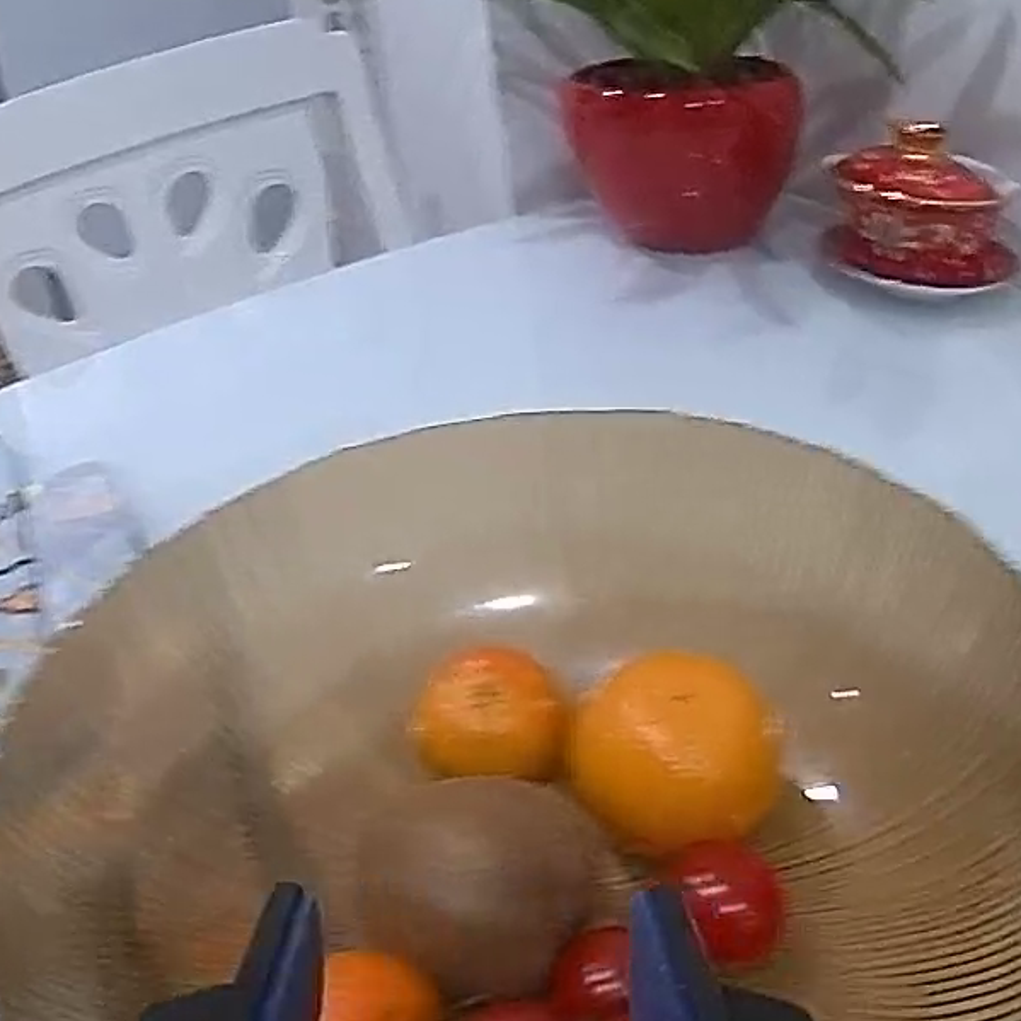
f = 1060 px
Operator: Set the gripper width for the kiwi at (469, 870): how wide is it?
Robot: Roughly 5.4 cm
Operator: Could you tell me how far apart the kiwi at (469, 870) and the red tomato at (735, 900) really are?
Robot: Roughly 6.2 cm
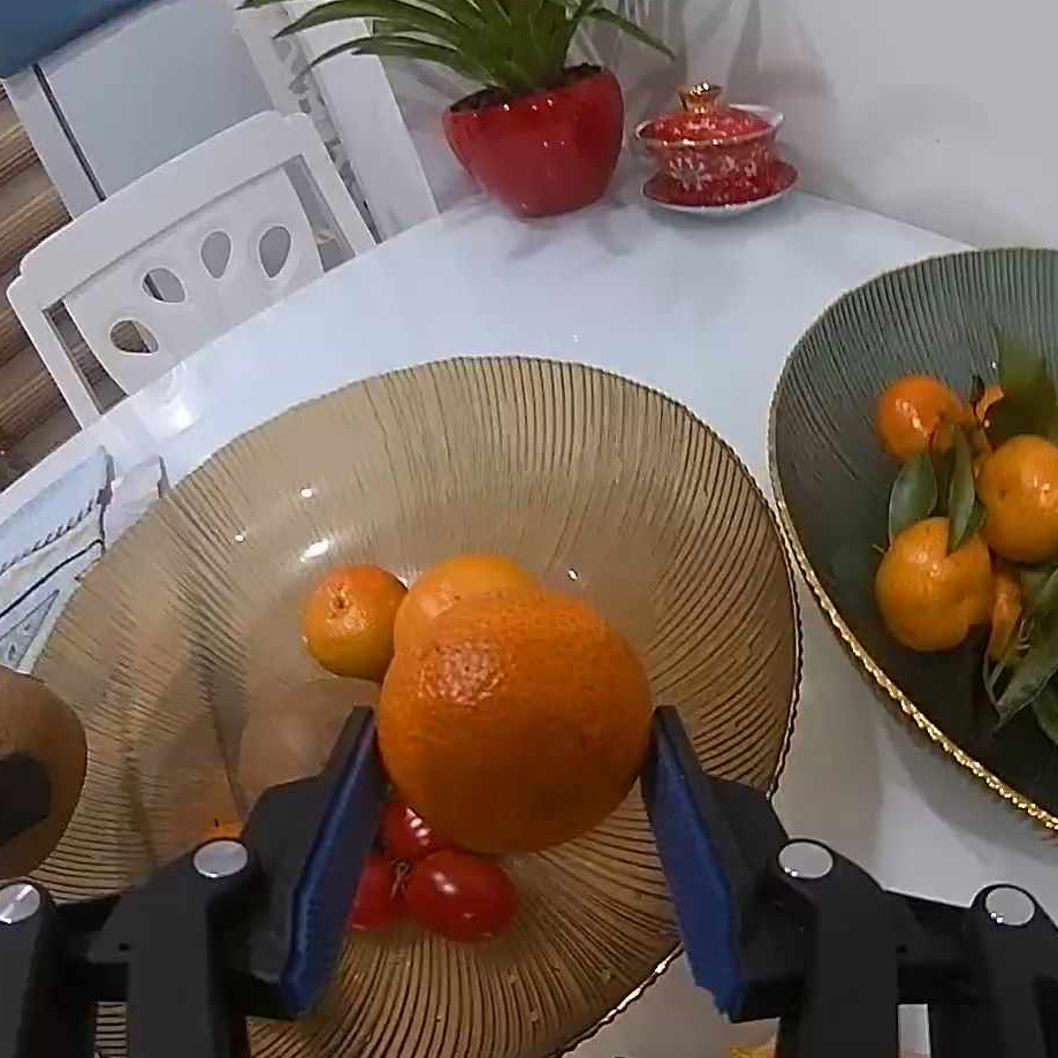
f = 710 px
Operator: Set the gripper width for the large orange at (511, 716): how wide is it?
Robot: Roughly 4.2 cm
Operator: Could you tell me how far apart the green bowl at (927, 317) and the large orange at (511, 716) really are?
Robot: Roughly 24.4 cm
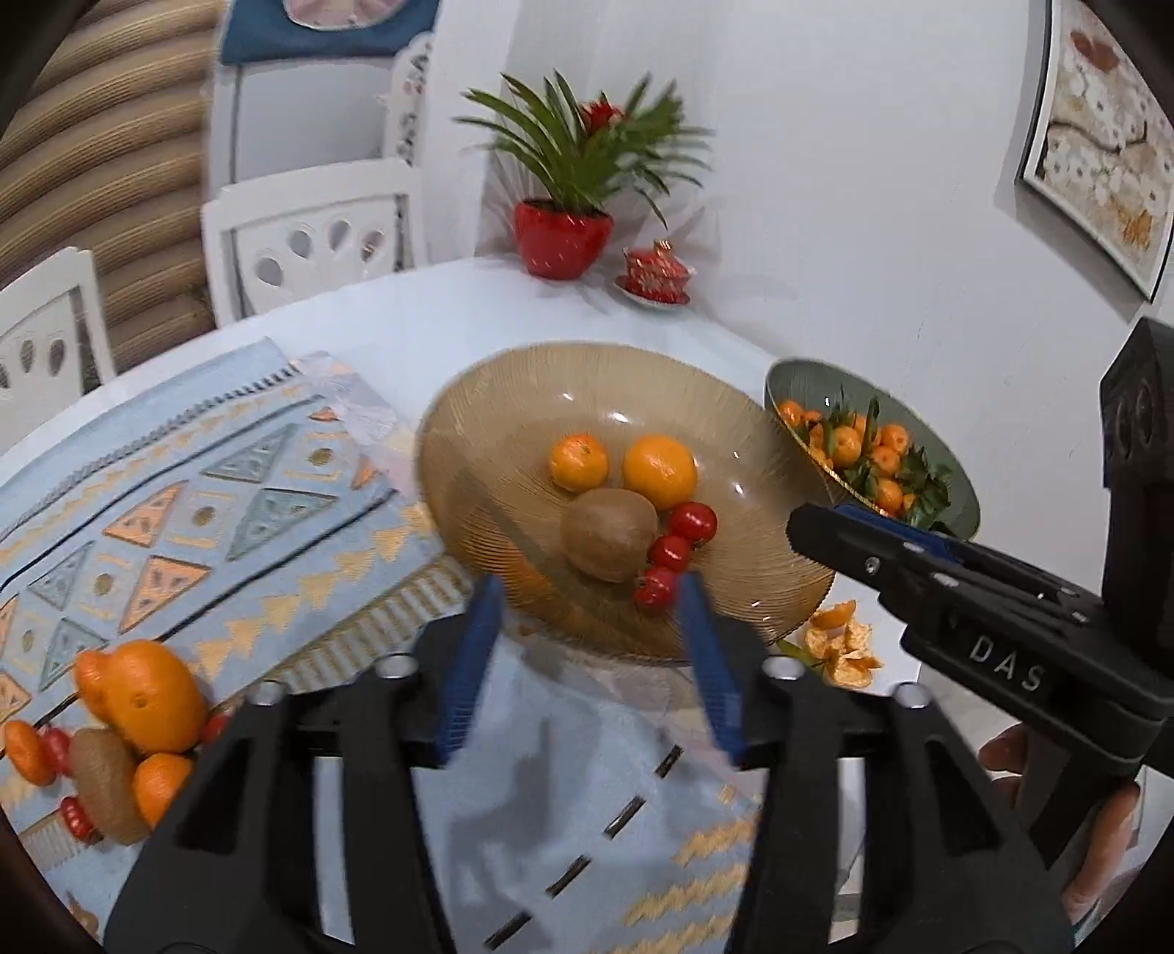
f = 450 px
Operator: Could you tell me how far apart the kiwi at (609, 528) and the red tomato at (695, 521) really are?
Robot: Roughly 6.9 cm
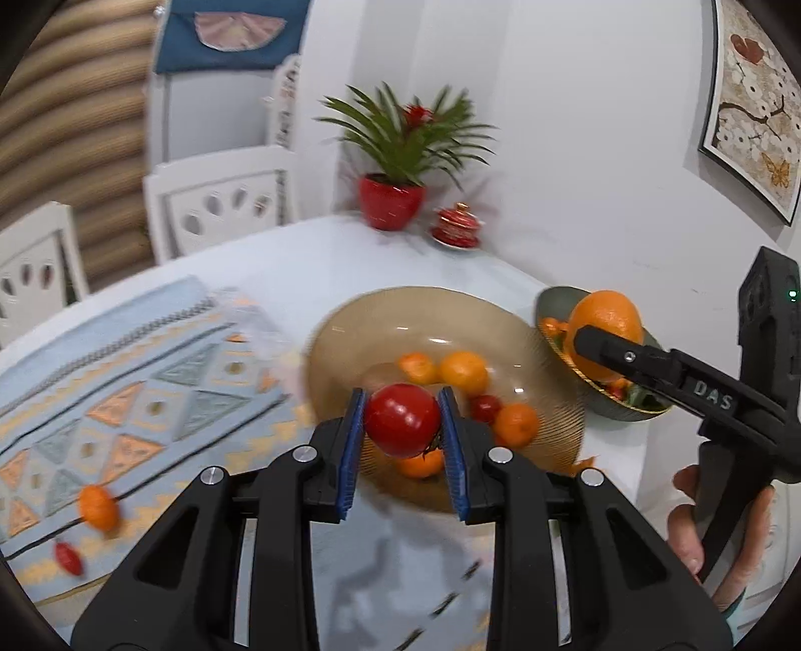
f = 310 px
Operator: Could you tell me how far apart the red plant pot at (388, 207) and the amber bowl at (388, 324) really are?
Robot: Roughly 36.1 cm
